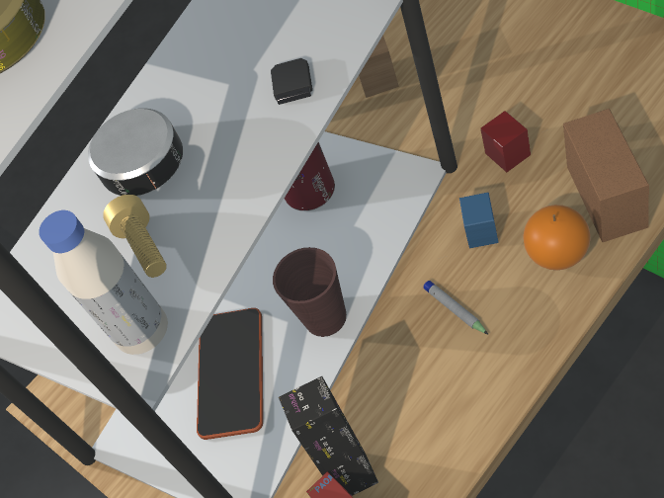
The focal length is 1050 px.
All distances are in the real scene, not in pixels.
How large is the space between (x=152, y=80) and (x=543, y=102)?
509mm

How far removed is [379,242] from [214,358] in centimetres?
23.7

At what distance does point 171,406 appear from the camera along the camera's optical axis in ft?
3.917

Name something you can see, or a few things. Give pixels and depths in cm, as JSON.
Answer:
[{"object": "marker", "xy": [454, 306], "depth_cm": 116.9}, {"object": "bottle", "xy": [104, 284], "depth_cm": 80.6}, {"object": "box", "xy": [607, 175], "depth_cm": 112.8}, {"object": "plug", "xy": [291, 81], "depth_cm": 100.8}]

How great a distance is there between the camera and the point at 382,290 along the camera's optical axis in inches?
47.80

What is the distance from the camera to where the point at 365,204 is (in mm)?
1284

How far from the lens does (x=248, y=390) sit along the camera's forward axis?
117.1 centimetres

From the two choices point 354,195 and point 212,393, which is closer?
point 212,393

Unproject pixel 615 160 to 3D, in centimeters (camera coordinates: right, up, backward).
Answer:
(30.8, 9.6, -113.6)

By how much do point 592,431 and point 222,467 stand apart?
0.807 metres

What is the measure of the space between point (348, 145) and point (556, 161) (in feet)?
0.867

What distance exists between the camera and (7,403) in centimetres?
203.8

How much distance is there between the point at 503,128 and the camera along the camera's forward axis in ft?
4.063

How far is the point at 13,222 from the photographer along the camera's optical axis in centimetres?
229.4

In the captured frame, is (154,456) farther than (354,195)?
No

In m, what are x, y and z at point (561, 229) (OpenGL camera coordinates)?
(0.247, 0.021, -1.127)

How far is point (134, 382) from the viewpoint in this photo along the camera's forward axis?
2.873 ft

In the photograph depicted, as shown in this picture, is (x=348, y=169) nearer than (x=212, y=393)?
No
